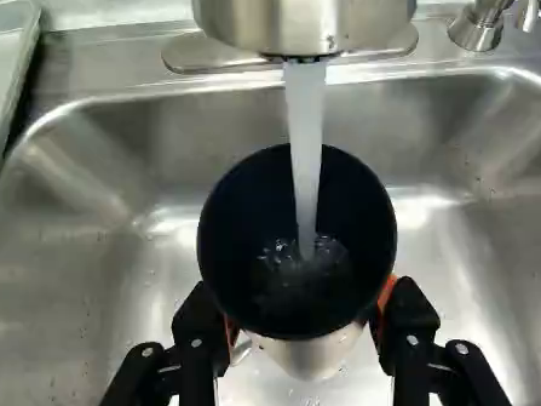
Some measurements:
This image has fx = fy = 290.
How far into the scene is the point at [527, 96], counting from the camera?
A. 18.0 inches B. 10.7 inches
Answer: B. 10.7 inches
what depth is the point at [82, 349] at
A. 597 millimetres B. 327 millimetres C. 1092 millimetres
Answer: B. 327 millimetres
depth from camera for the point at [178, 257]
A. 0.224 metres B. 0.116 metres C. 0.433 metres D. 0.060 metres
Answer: C. 0.433 metres
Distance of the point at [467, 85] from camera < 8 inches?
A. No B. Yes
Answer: A. No
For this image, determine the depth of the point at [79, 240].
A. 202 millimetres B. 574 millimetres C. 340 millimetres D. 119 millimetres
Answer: C. 340 millimetres
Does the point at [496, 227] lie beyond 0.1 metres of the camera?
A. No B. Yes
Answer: B. Yes
